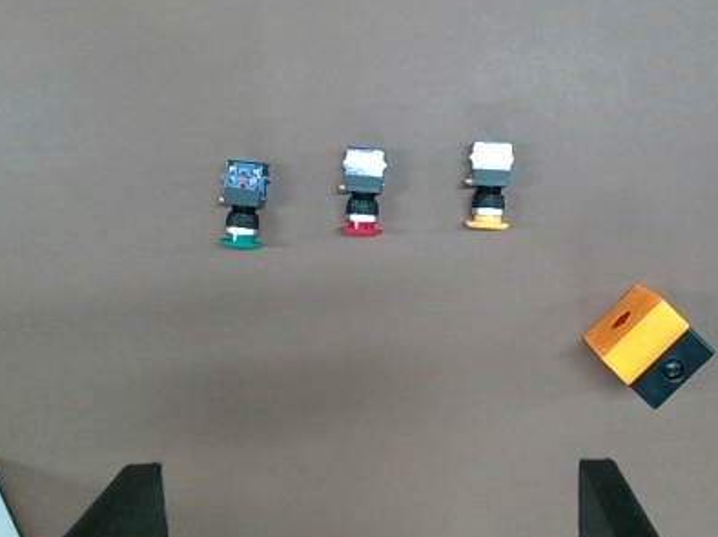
Looking at point column 28, row 477 and point column 594, row 97, what sits nearer the lens is point column 594, row 97.
Relative to the camera, point column 511, row 512 sits at a depth of 27.3 inches.
Of point column 144, row 514 and point column 214, row 40, the camera is farther from point column 214, row 40.
The straight-line distance between point column 144, row 514 and point column 594, row 121 is 22.3 inches.
